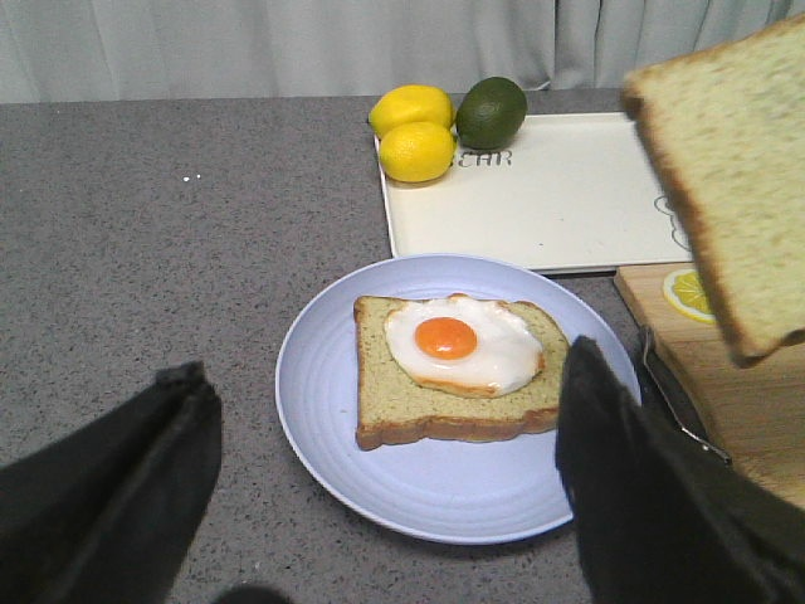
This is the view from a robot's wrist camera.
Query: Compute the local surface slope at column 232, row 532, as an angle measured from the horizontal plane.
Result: 0°.
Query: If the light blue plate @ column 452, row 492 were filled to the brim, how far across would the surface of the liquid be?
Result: 0.211 m.
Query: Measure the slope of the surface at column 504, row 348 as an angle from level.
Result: 4°.
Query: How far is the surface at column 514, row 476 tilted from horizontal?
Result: 1°.
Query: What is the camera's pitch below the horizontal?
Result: 43°.
